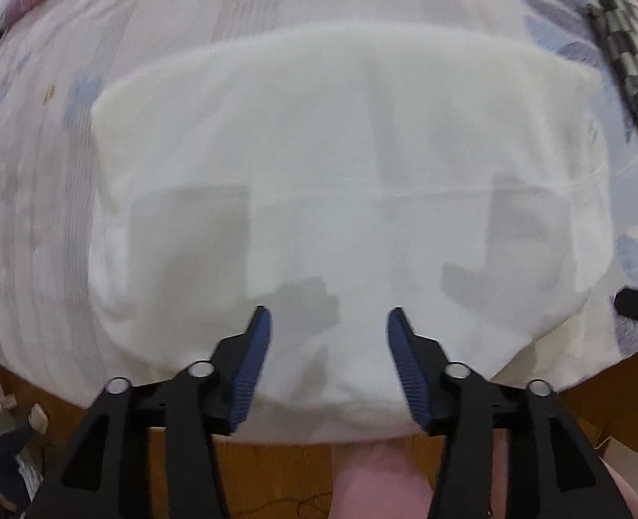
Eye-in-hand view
depth reading for the white garment near (329, 162) (inches) ... 7
depth of the spot at pixel (414, 282) (inches) ... 7
depth to the spot at pixel (575, 291) (inches) ... 7
the spot at pixel (348, 102) depth value (inches) ... 7
real distance the white garment near (329, 162) to the spot at pixel (528, 297) (inches) ... 7
the spot at pixel (285, 420) camera distance (inches) ... 8
